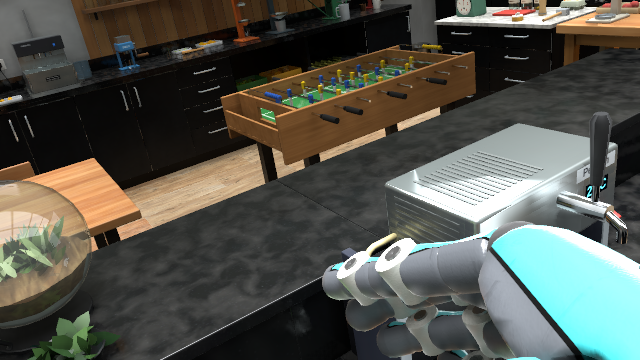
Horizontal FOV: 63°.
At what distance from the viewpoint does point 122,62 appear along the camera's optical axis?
4.581 m

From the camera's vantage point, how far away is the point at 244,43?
15.188 feet

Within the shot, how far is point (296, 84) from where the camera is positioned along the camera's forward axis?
3295 millimetres

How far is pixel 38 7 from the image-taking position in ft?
13.603

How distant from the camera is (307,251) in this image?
888mm

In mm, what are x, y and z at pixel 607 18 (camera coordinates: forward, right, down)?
(3318, 1839, -1033)

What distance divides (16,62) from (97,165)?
2.193 m

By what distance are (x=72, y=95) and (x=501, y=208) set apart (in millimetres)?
3850

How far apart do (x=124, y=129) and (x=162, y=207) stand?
764mm

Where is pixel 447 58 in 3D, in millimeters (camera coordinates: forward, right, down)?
(3240, 796, -759)

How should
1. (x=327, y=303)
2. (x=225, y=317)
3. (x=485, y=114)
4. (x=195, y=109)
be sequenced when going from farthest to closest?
(x=195, y=109) > (x=485, y=114) > (x=327, y=303) > (x=225, y=317)

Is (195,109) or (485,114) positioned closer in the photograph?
(485,114)

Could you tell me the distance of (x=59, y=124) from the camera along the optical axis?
12.762 ft

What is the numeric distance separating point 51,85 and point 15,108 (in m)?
0.352

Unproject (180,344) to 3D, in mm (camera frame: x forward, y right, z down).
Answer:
(717, -193, 227)

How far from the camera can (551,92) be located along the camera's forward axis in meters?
1.466

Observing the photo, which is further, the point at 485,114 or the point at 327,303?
the point at 485,114

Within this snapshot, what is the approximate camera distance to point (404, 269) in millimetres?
106

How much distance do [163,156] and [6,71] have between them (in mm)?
1376

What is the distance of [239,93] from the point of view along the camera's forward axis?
3.146 meters

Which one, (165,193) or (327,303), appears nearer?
(327,303)

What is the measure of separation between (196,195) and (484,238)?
13.289ft

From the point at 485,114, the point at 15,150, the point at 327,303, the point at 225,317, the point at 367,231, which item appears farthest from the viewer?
the point at 15,150
